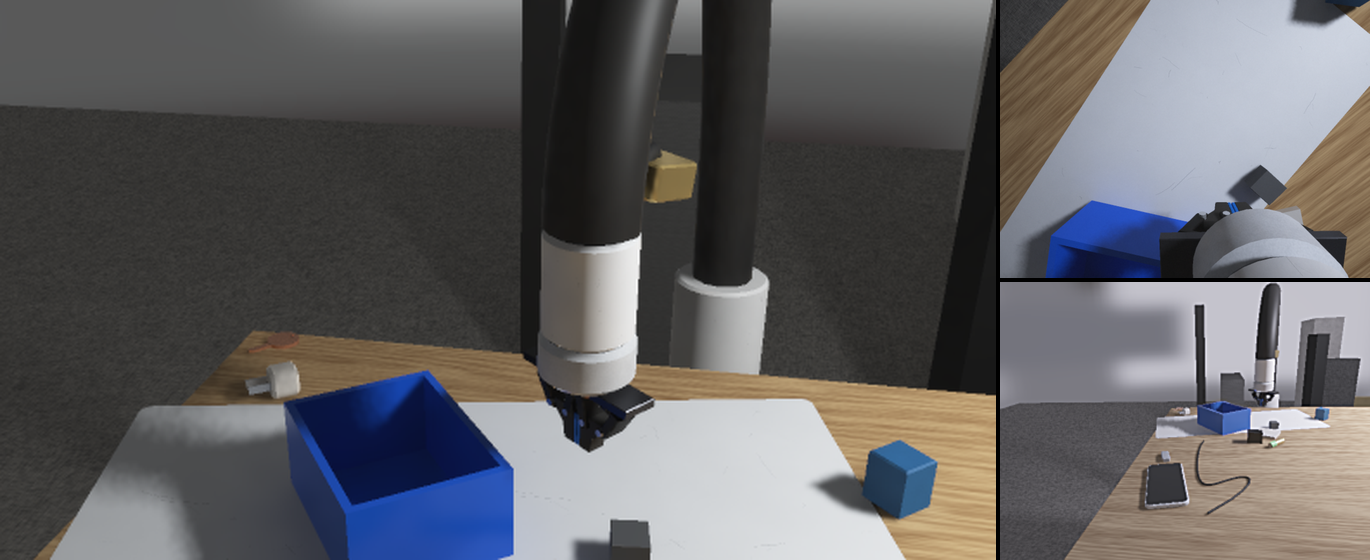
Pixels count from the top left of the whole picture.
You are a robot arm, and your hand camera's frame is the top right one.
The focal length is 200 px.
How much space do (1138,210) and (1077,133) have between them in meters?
0.105

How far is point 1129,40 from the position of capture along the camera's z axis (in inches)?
7.67

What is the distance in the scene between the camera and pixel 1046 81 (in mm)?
203

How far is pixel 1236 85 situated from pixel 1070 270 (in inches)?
9.50

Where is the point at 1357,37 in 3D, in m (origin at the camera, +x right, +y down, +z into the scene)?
(0.162, -0.095, 0.187)

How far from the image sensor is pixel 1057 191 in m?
0.218

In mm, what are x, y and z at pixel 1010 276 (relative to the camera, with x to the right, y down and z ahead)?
(-207, 162, 235)

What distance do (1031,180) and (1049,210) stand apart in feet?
0.127

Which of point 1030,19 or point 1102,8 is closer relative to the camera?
point 1102,8

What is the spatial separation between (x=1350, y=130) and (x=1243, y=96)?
113mm

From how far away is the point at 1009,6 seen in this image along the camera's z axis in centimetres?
108.2

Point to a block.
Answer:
(1265, 184)

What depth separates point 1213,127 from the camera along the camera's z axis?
7.98 inches

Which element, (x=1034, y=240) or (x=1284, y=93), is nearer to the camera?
(x=1284, y=93)

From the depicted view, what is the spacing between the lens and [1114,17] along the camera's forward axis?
0.193 meters

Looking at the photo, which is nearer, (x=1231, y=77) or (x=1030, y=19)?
(x=1231, y=77)

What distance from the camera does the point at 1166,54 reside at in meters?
0.195

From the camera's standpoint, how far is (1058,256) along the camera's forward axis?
16.1 cm
